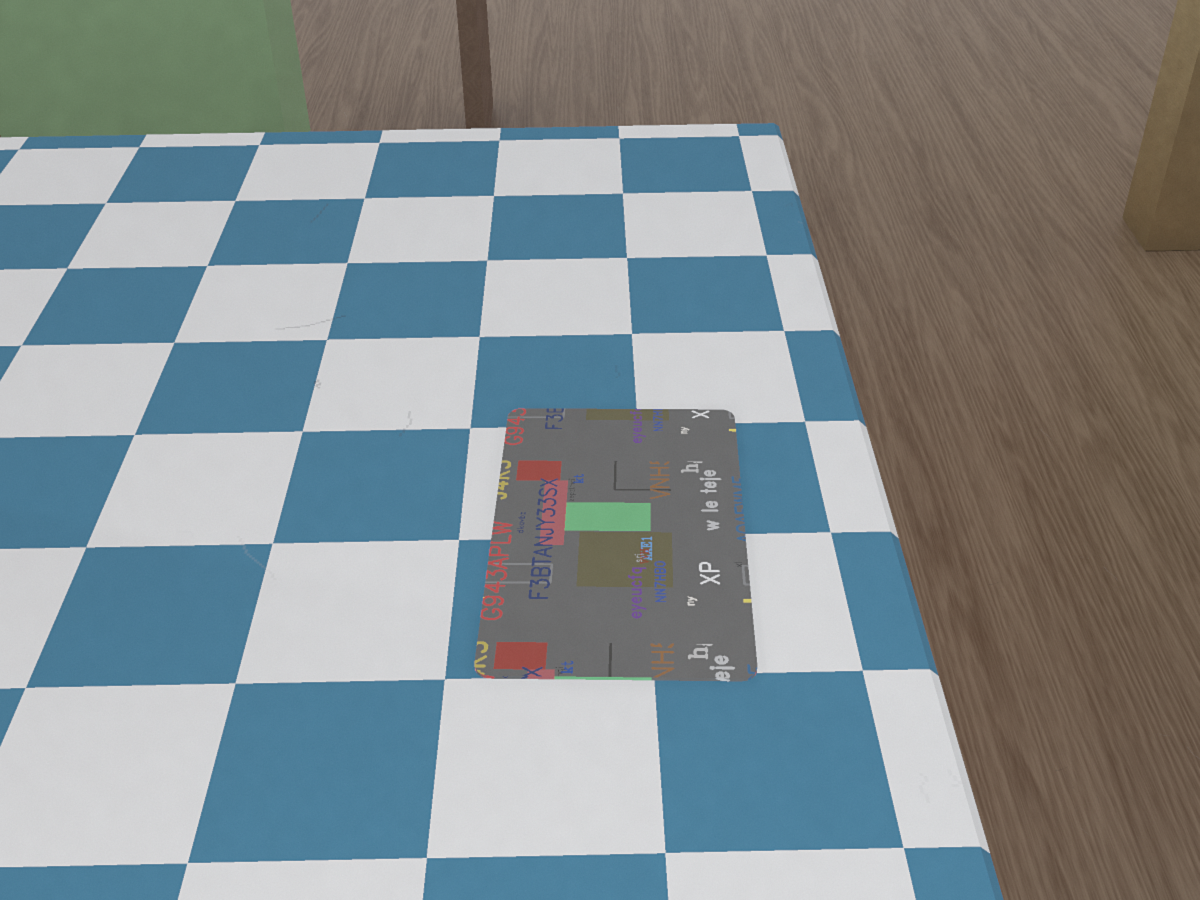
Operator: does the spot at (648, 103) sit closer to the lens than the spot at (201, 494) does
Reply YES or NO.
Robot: NO
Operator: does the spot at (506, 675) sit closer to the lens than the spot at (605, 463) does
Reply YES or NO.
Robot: YES
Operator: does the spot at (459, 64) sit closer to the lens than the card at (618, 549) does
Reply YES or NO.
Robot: NO
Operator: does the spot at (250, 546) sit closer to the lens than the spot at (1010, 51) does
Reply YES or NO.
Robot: YES
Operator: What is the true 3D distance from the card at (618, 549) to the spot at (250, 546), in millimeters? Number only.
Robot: 78
